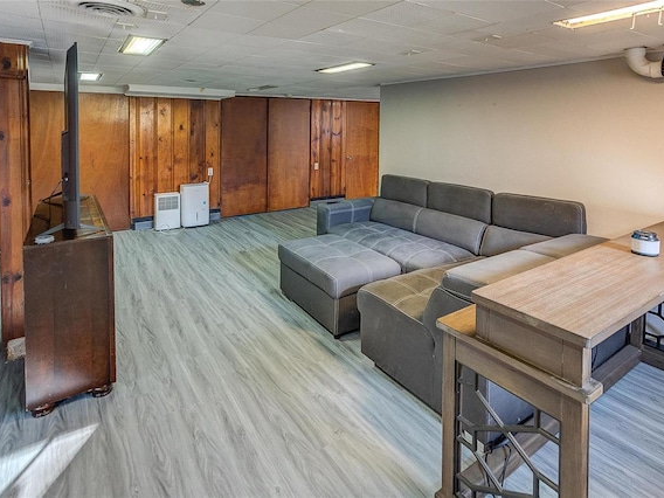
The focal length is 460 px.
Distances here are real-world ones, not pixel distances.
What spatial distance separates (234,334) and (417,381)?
5.37ft

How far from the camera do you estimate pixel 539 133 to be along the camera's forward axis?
435 cm

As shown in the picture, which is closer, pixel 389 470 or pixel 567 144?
pixel 389 470

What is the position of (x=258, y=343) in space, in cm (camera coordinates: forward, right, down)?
(363, -58, 75)

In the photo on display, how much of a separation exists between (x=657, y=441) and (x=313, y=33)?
3143mm

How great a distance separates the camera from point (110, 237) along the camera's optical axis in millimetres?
2763

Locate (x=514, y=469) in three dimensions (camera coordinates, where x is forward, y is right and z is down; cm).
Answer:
(224, 90, 108)

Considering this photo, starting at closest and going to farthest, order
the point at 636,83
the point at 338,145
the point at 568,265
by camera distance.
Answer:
1. the point at 568,265
2. the point at 636,83
3. the point at 338,145

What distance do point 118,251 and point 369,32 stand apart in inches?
189

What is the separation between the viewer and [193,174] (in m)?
8.13

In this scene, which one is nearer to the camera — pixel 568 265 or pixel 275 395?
pixel 568 265

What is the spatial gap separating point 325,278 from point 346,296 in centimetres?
22

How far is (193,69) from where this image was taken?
4.87 meters

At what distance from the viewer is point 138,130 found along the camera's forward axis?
24.5ft

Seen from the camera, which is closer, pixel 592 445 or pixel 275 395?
pixel 592 445

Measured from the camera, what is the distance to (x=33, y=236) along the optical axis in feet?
8.95

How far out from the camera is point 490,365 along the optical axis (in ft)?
5.69

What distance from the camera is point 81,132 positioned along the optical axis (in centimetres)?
701

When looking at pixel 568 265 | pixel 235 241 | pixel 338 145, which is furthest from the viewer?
pixel 338 145

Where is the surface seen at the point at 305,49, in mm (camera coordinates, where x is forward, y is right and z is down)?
(3581, -206, -1560)

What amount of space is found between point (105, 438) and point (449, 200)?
3.93 m

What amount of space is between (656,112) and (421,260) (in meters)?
2.11

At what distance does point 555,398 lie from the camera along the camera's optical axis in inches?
60.6
